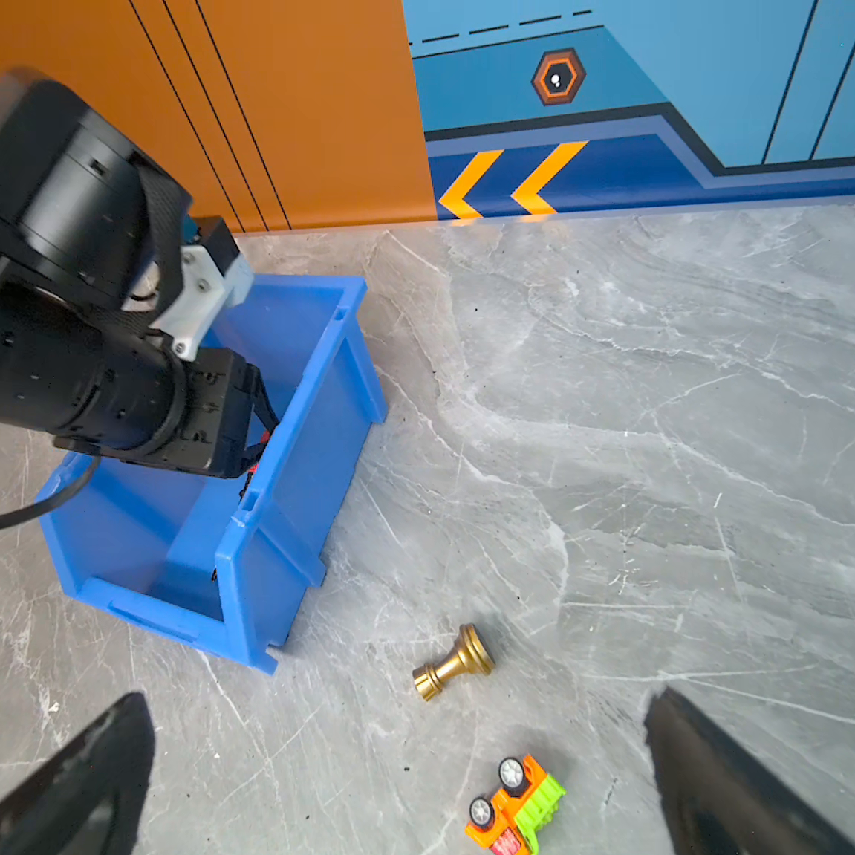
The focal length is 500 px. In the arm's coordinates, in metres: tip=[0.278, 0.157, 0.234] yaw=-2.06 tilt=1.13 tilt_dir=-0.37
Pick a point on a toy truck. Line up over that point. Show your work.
Toy truck: pixel (517, 810)
Spot straight below the gripper: (496, 790)
Gap right in the image ≈ 0.011 m
Gap up in the image ≈ -0.010 m
Image right, in the arm's axes = (cos(yaw), sin(yaw)) = (cos(-2.06), sin(-2.06)) = (-0.470, -0.883)
Image up, in the arm's axes = (-sin(yaw), cos(yaw)) = (0.883, -0.470)
Move = gap right * image right + gap up * image up = 0.011 * (-0.470, -0.883) + (-0.010) * (0.883, -0.470) = (-0.014, -0.005) m
New position = tip + move = (0.278, 0.157) + (-0.014, -0.005) = (0.264, 0.152) m
Length of the move = sqrt((-0.014)^2 + (-0.005)^2) = 0.015 m
Lined up already (within 0.02 m)? 0.015 < 0.02, so yes
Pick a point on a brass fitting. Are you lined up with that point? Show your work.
Brass fitting: pixel (455, 662)
Spot straight below the gripper: (496, 790)
Gap right in the image ≈ -0.015 m
Gap up in the image ≈ 0.058 m
Image right, in the arm's axes = (cos(yaw), sin(yaw)) = (cos(-2.06), sin(-2.06)) = (-0.470, -0.883)
Image up, in the arm's axes = (-sin(yaw), cos(yaw)) = (0.883, -0.470)
Move = gap right * image right + gap up * image up = -0.015 * (-0.470, -0.883) + 0.058 * (0.883, -0.470) = (0.058, -0.014) m
New position = tip + move = (0.278, 0.157) + (0.058, -0.014) = (0.336, 0.143) m
Length of the move = sqrt(0.058^2 + (-0.014)^2) = 0.060 m
Lined up (within 0.02 m)? 0.060 >= 0.02, so no
